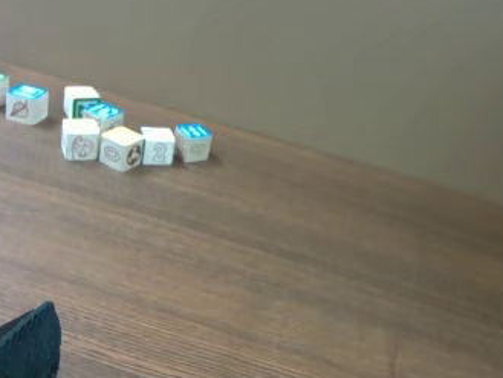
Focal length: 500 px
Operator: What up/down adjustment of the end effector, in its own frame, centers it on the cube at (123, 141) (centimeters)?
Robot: down 11.5 centimeters
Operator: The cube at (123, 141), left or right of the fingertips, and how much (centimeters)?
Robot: left 17.1 centimeters
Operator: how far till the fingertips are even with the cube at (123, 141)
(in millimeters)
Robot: approximately 361 millimeters
